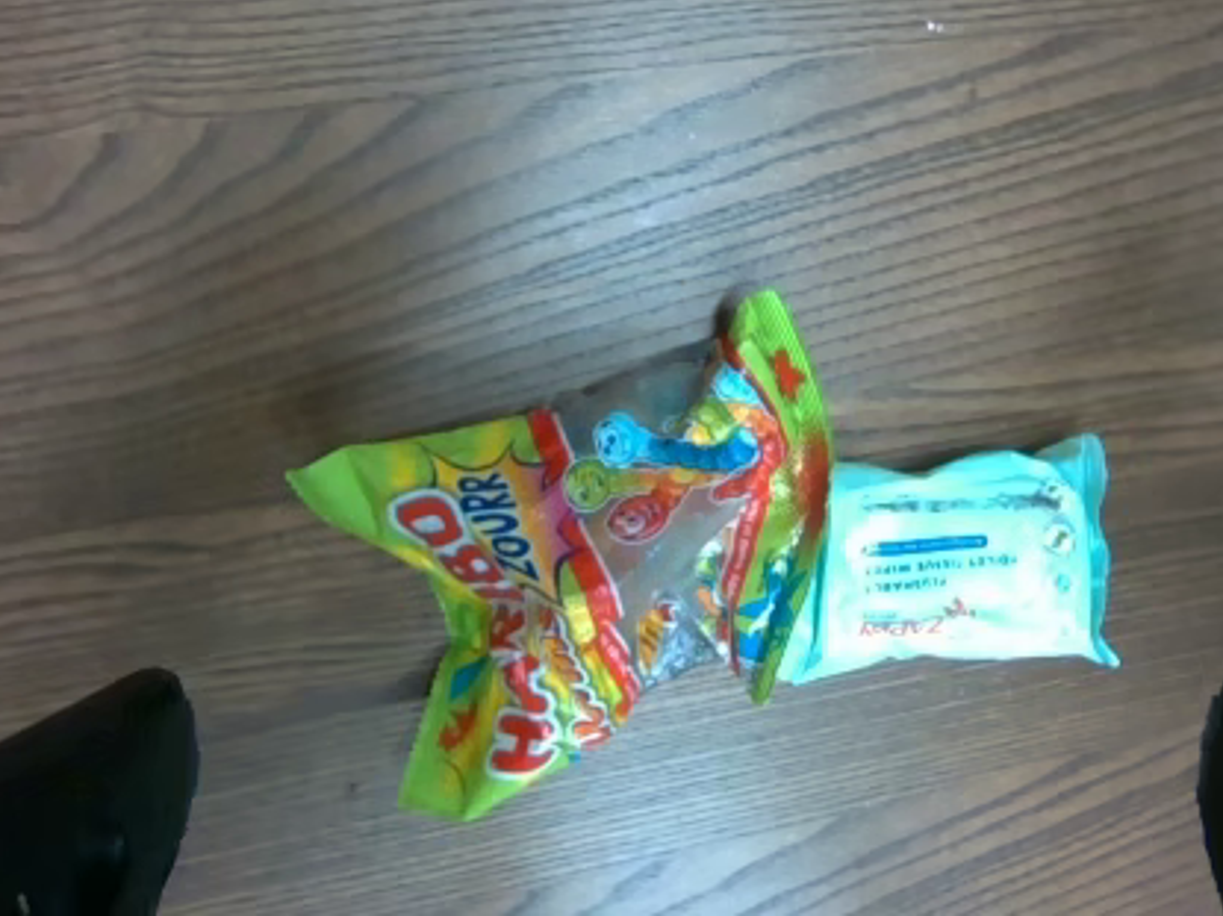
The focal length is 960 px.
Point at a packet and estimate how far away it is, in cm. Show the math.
Location: (965, 549)
Endpoints: (939, 468), (949, 656)
Size in pixels = √((949 - 939)² + (656 - 468)²) = 188 px
Real size ≈ 6.6 cm
Distance = focal length · real size / size in pixels = 960 · 6.6 / 188 = 33.7 cm
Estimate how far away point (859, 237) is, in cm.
34.3
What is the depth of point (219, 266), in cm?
30.4
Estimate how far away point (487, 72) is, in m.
0.312
